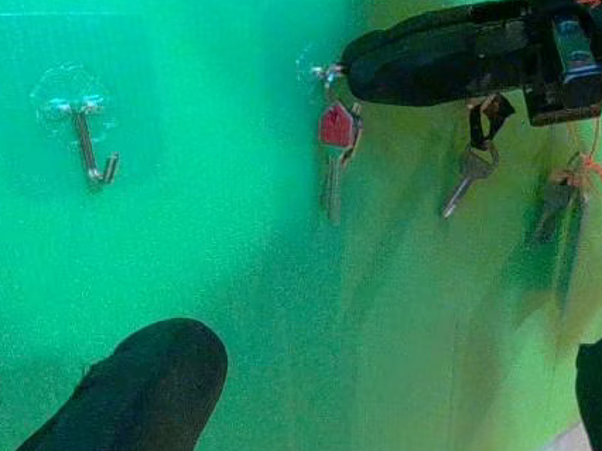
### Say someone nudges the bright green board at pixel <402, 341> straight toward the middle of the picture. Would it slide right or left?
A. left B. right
A. left

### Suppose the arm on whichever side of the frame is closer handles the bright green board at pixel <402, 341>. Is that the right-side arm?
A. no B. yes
B. yes

